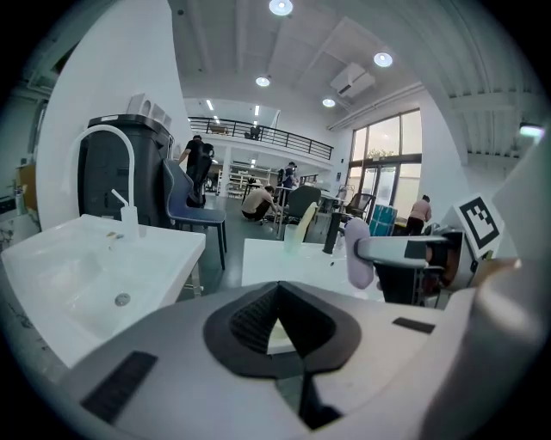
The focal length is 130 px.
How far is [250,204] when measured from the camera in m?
2.350

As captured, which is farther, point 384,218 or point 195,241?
point 384,218

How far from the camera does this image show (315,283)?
1.047 ft

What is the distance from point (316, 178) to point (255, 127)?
353.9cm

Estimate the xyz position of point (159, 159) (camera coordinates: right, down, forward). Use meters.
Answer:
(-0.719, -0.363, 0.606)

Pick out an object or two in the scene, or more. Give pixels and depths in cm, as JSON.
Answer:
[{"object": "soap", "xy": [360, 273], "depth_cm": 13.1}]

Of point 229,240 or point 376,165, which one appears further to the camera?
point 376,165

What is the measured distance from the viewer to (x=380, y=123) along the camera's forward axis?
329.5 centimetres

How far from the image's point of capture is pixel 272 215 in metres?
2.704

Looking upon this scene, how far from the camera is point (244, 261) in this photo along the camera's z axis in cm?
36.0

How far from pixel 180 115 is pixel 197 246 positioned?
133.77 inches

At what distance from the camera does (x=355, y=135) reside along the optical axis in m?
4.516

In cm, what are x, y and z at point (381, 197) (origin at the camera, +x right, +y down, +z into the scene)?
(343.2, -66.2, 348.8)

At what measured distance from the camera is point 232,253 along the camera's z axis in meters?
1.234

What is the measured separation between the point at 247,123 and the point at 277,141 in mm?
1451

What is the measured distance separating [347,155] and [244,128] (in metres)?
4.452

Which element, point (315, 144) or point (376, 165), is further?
point (315, 144)

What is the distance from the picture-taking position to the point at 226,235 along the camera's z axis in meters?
1.604
